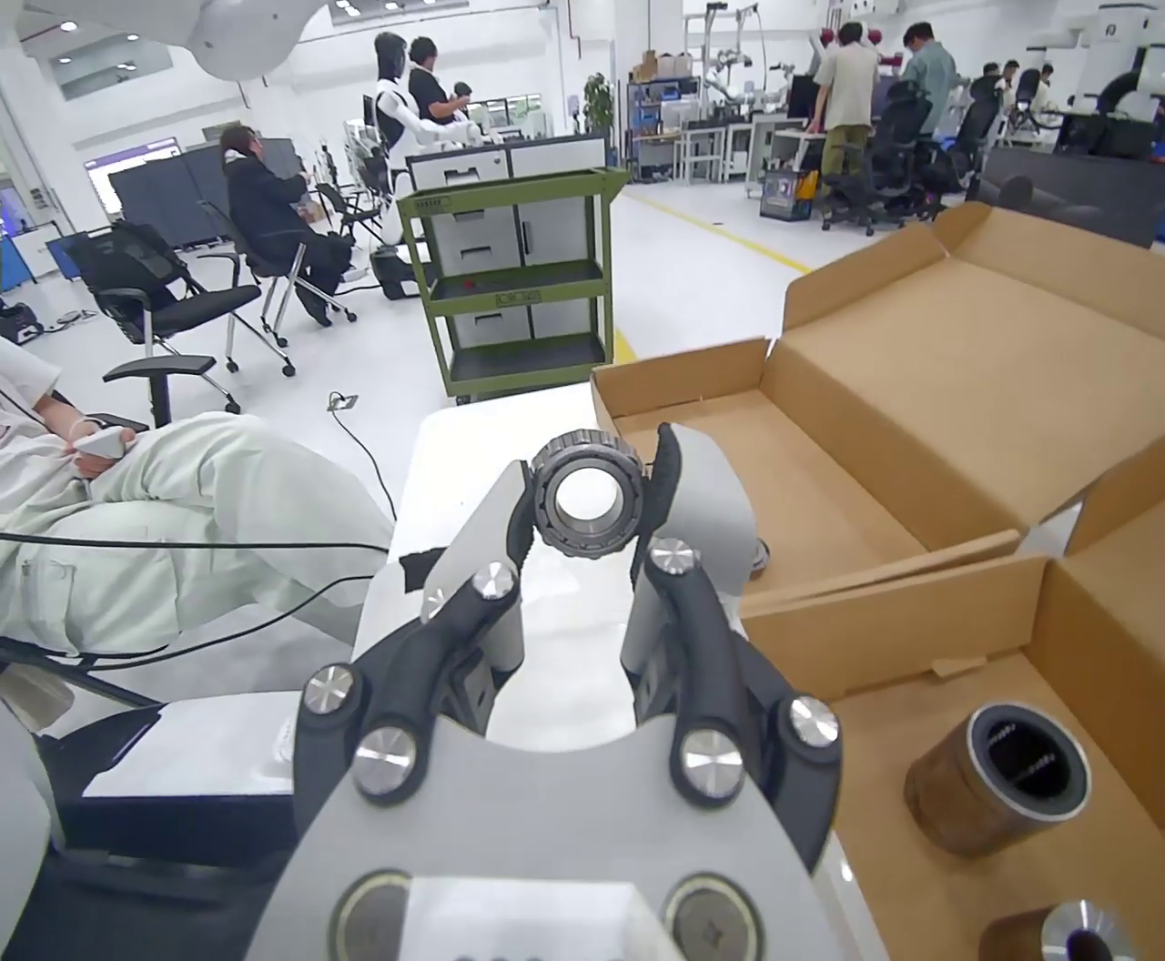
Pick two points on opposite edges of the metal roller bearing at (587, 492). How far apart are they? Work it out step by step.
Physical size ≈ 3.7 cm
Endpoints: (587, 429), (587, 557)
Apparent size = 557 - 429 = 128 px
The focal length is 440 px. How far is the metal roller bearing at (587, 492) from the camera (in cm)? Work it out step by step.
Depth = focal length * physical size / apparent size = 440 * 3.7 / 128 = 12.7 cm
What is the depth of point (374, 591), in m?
0.252
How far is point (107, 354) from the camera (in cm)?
254.3
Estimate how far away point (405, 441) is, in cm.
160.3
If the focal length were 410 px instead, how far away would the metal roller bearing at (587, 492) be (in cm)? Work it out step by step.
Depth = focal length * physical size / apparent size = 410 * 3.7 / 128 = 11.9 cm
